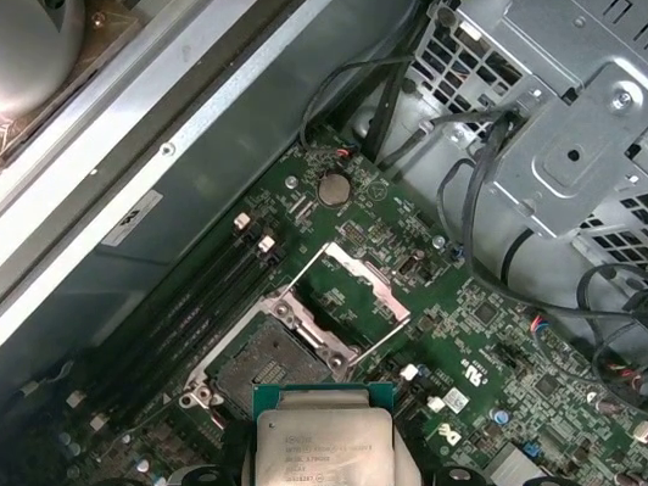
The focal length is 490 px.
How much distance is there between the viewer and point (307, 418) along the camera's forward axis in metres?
0.150

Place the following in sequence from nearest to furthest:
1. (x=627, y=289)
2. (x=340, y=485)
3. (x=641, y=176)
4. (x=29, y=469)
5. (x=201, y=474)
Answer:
(x=201, y=474), (x=340, y=485), (x=641, y=176), (x=29, y=469), (x=627, y=289)

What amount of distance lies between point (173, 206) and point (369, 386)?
0.126 meters

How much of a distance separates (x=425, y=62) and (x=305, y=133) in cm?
8.5

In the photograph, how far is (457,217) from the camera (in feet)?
1.069

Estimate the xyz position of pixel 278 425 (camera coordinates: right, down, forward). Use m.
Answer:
(-0.014, 0.057, 0.148)

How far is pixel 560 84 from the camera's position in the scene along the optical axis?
240mm

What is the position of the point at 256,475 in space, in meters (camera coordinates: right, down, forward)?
(-0.021, 0.072, 0.146)

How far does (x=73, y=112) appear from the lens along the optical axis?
0.333 m

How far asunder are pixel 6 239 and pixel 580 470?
0.408 meters

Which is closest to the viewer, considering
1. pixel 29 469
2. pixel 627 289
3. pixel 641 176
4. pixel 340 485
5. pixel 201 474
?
pixel 201 474

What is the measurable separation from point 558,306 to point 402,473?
7.93 inches

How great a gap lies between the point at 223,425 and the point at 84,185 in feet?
0.607

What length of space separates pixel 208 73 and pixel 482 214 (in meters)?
0.222

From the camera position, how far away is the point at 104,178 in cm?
15.6

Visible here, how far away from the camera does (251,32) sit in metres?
0.162

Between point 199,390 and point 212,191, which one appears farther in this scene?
point 199,390

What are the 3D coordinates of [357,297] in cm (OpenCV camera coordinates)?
(2.1, 3.5, 30.7)

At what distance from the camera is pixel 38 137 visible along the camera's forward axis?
330 mm

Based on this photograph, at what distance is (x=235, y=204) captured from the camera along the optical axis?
12.09 inches

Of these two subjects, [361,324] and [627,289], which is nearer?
[361,324]

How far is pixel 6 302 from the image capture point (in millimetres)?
153

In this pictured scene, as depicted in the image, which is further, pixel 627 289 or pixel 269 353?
pixel 627 289
